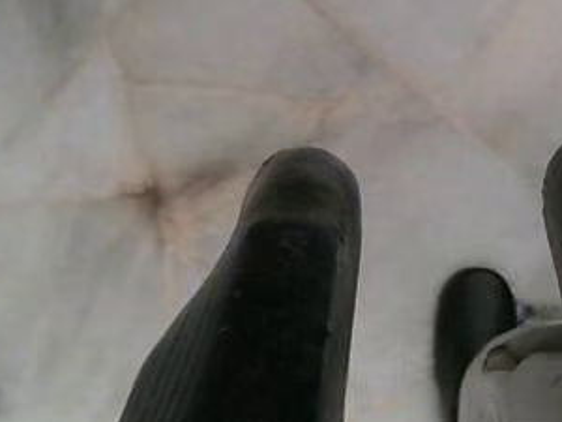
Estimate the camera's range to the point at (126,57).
Looks like 26.4 inches.

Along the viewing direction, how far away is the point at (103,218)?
Depth: 26.5 inches.

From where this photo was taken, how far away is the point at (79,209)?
About 26.6 inches.

